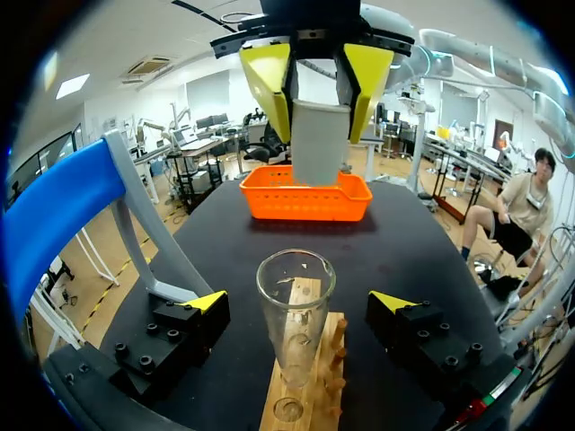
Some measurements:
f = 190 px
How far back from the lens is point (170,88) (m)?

~3.63 m.

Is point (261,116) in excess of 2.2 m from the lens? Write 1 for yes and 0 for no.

1

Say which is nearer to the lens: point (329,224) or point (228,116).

Point (329,224).

